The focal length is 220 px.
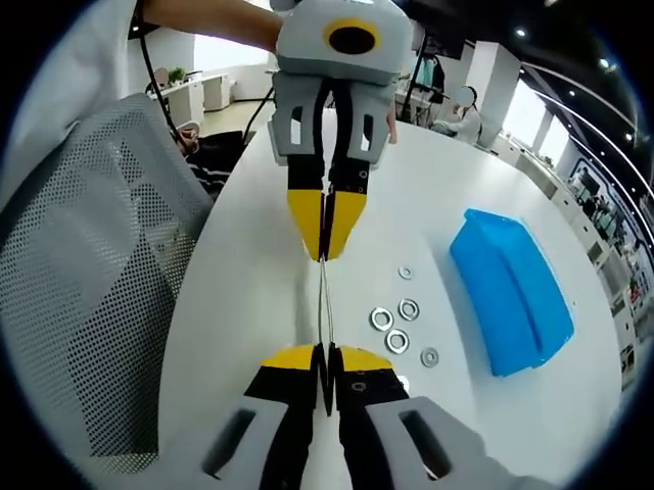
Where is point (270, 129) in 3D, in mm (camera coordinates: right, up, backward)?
(-36, 74, -115)

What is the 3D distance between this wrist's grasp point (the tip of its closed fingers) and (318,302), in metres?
0.041

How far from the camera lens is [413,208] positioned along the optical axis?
258mm

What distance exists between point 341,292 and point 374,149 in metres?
0.108

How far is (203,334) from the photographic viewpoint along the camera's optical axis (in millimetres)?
126

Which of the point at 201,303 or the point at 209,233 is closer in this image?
the point at 201,303

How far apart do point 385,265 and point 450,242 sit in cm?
10.2

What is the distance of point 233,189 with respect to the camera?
0.235 meters

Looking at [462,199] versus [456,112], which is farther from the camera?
[456,112]

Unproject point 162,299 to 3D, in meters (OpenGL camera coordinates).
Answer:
(-0.148, -0.045, -0.149)

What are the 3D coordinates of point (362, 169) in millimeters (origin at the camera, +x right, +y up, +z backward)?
(21, 50, -126)

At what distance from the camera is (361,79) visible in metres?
0.106

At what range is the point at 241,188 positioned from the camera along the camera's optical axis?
0.239m

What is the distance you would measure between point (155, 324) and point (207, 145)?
83.0 cm

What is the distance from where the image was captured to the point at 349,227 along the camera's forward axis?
0.441 feet

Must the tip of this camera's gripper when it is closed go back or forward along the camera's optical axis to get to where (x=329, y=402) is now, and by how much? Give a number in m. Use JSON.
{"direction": "back", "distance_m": 0.025}

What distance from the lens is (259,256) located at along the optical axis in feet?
0.584

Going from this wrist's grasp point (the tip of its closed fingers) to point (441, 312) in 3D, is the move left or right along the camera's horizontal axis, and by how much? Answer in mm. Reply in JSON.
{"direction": "right", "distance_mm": 95}

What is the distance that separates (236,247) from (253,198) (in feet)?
0.240

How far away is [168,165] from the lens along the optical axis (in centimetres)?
15.6

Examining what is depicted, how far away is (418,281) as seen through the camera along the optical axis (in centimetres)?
18.4

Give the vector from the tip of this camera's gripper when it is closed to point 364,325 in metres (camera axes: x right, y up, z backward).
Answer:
(0.022, 0.006, -0.025)

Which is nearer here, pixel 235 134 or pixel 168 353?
pixel 168 353

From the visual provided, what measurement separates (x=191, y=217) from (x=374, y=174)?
252 mm

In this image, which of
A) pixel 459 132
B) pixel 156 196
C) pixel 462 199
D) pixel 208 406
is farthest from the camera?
pixel 459 132

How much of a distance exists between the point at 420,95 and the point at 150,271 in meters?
2.404

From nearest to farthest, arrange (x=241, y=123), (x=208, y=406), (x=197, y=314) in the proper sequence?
(x=208, y=406) < (x=197, y=314) < (x=241, y=123)
